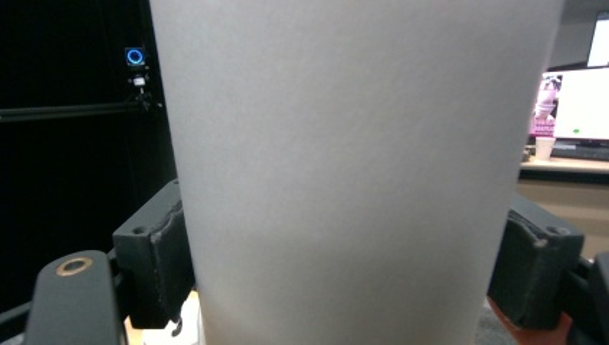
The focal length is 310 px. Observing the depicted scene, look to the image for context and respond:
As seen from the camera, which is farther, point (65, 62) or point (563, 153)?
point (563, 153)

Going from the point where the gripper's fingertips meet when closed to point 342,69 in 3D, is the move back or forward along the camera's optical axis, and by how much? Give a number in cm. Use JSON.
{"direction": "back", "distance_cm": 7.1}

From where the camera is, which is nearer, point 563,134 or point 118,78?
point 118,78

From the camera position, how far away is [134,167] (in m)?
1.371

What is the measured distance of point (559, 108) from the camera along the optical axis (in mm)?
1602

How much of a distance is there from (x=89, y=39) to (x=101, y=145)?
405mm

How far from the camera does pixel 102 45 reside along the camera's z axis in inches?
48.46

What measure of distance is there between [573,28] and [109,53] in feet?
13.261

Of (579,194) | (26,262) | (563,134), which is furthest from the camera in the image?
(563,134)

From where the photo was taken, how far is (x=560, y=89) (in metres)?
1.595

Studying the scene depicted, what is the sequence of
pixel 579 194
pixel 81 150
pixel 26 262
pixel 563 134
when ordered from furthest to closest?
pixel 563 134 → pixel 579 194 → pixel 81 150 → pixel 26 262

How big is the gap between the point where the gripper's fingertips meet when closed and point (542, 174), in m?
1.235

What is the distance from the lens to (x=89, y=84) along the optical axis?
3.902ft

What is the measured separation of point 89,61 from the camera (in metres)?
1.187

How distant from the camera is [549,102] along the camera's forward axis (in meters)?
1.628

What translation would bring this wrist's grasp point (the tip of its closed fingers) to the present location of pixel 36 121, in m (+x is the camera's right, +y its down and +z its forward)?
(-0.888, -0.173, 0.907)

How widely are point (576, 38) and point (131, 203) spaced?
4.159 metres

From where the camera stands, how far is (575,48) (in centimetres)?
311.1

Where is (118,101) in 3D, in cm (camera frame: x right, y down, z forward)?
(-77.7, -29.7, 130.2)

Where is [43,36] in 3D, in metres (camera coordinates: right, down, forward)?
(-0.872, -0.454, 1.041)

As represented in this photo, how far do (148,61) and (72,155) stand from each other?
0.507 meters

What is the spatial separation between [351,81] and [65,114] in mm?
1365

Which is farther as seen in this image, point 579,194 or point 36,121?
point 579,194

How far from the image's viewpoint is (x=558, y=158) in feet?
4.730

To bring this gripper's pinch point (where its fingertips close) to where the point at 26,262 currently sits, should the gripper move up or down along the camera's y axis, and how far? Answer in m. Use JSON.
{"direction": "down", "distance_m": 0.289}

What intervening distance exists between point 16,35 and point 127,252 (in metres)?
1.331

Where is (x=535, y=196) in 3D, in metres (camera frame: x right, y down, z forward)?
(1.055, 0.111, 1.412)
